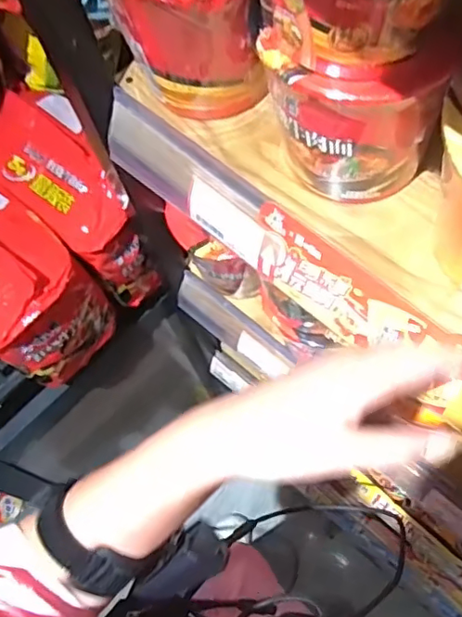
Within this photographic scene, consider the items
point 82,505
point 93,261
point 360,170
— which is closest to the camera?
point 82,505

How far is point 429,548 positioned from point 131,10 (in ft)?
2.30

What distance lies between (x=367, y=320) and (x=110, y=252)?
0.35 meters

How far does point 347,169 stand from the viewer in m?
0.40

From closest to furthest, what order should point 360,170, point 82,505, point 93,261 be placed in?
point 82,505, point 360,170, point 93,261

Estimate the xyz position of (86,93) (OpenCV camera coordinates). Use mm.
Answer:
(-102, -151, 493)

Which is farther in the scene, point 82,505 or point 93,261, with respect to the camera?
point 93,261

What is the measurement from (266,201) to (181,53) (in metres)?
0.12

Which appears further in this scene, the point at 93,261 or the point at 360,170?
the point at 93,261

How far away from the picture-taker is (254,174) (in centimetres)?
44.7

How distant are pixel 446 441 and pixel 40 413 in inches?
24.43

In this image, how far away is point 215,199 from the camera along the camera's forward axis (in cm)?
47.0

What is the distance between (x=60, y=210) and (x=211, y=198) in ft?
0.78

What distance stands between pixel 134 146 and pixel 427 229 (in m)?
0.24

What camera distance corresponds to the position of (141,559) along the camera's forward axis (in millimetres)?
307

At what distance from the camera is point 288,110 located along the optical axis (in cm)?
38.4

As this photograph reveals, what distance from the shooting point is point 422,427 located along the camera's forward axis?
0.831ft

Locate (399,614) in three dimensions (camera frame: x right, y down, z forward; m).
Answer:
(0.381, 0.692, 1.114)

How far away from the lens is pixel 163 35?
17.68 inches

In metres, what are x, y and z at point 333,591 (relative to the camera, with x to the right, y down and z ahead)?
(0.252, 0.699, 1.251)

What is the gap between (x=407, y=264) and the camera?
0.41 metres

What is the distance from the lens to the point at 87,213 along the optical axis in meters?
0.65
